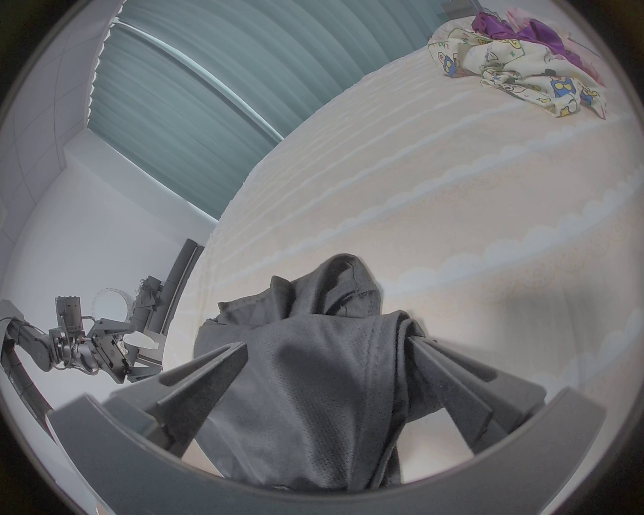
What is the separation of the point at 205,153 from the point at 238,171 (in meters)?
0.410

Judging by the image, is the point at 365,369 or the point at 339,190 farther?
the point at 339,190

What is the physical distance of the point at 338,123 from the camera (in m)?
0.392

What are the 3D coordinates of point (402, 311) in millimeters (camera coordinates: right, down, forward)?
(43, 28, 85)

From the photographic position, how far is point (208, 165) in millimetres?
1500

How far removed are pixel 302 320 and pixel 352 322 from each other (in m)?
0.033

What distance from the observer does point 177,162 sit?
1.428m

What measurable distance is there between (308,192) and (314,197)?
33 mm

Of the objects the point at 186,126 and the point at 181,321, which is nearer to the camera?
the point at 181,321

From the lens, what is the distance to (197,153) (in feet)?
4.515

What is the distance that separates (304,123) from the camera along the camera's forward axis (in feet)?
2.756

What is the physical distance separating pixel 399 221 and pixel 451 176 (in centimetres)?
6.1

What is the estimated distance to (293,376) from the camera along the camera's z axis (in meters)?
0.086

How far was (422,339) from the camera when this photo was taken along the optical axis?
0.075 meters

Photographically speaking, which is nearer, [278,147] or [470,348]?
[470,348]

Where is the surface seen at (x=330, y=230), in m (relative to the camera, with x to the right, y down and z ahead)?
(0.010, -0.029, 0.184)

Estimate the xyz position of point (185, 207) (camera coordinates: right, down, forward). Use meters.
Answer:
(-1.789, -0.659, 1.873)

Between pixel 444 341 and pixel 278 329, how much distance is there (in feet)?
0.329

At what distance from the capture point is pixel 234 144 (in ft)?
4.389

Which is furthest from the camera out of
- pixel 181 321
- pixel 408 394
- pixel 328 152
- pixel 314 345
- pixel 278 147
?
pixel 278 147

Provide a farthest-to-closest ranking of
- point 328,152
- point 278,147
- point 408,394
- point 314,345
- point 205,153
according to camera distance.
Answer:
point 205,153 → point 278,147 → point 328,152 → point 314,345 → point 408,394

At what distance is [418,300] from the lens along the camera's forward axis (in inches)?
3.71

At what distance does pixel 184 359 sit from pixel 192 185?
2.153 meters
